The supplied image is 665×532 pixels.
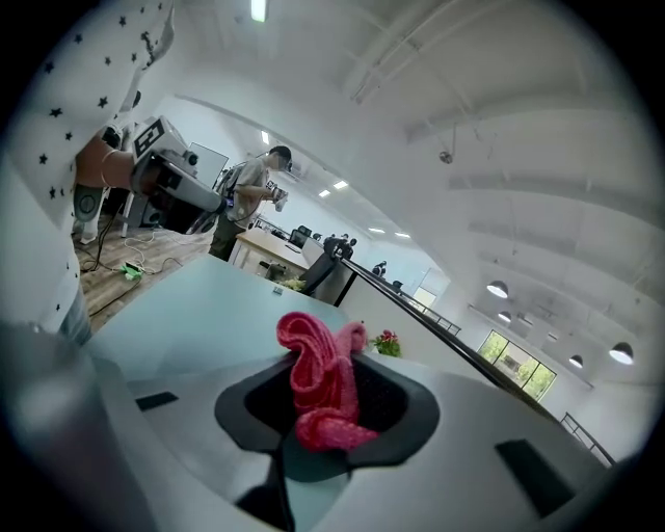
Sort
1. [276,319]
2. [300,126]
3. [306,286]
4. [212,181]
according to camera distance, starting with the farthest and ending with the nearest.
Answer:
[212,181] > [300,126] > [306,286] > [276,319]

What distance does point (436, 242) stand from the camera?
3409mm

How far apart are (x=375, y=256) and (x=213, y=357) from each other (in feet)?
18.47

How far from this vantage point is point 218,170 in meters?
2.59

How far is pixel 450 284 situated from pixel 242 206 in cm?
570.2

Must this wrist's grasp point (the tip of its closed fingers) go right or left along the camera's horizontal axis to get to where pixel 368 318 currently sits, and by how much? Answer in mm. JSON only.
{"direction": "right", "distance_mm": 187}

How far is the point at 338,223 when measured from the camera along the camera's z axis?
210.44 inches

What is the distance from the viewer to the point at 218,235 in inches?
50.42

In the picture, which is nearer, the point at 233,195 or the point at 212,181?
the point at 233,195

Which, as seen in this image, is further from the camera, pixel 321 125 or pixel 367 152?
pixel 367 152

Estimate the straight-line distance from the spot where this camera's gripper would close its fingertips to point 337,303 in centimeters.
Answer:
95.5

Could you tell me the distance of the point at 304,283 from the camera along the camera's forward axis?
1088mm

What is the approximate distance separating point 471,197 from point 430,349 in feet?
13.99

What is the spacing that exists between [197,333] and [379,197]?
9.958 feet

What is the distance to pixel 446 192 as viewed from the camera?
2909 mm

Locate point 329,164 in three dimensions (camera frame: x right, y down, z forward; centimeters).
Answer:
(-3.6, -168.7, 221.6)

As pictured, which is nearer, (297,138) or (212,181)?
(297,138)

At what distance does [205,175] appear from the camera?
2.52 metres

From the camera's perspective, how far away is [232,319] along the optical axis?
381 millimetres

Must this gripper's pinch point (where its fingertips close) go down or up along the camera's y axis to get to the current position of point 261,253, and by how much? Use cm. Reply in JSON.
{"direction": "up", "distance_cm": 21.2}

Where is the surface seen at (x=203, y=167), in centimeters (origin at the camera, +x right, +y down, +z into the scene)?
(-280.3, -223.7, 246.2)

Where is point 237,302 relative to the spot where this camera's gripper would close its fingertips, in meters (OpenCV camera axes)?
(-0.302, 0.053, 0.355)

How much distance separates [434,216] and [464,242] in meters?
1.64

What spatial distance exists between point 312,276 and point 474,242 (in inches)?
206.08

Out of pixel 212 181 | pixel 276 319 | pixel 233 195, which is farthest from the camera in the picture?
pixel 212 181

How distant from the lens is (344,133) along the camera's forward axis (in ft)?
6.67

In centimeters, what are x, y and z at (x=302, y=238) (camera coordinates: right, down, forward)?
(-67.8, -74.4, 355.0)
